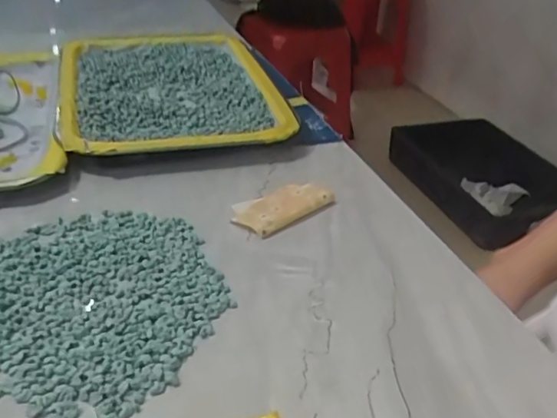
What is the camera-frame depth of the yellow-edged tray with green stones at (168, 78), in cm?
52.4
